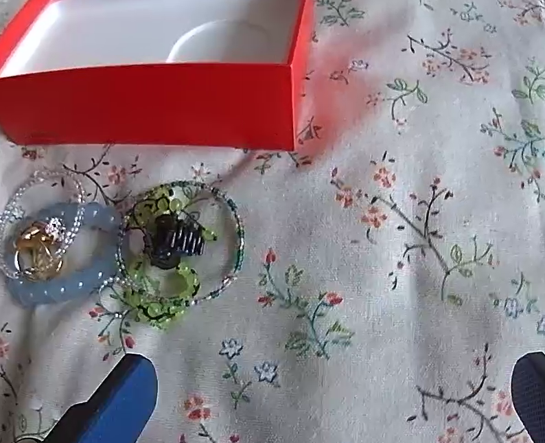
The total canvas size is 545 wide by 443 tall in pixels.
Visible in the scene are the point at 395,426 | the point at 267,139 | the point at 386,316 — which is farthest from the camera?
the point at 267,139

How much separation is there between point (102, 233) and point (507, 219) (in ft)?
0.644

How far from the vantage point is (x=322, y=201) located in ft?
0.622

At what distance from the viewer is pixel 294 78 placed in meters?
0.170

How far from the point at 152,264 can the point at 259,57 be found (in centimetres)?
10.7

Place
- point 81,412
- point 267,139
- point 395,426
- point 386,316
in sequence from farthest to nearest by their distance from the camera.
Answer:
1. point 267,139
2. point 386,316
3. point 395,426
4. point 81,412

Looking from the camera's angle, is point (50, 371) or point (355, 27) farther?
point (355, 27)

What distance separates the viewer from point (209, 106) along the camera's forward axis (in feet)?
0.602

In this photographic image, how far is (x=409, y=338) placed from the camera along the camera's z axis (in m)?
0.160

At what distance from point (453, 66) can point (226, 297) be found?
0.590 feet

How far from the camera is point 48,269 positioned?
193mm

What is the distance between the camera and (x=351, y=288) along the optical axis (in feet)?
0.567

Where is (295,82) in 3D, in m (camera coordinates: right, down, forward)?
(0.008, -0.058, 0.171)

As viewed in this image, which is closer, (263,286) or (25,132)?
(263,286)

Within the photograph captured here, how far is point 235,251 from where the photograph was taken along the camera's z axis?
0.622 ft

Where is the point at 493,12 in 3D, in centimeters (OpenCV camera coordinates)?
(14.8, -15.0, 24.0)

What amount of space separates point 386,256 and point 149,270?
0.352 feet

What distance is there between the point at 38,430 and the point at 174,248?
10.7 cm

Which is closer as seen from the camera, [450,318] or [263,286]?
[450,318]

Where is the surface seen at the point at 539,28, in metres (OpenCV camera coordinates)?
(0.181, -0.140, 0.230)

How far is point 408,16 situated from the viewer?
0.786ft

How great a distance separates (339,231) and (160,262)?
80mm

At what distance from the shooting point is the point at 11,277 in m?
0.193
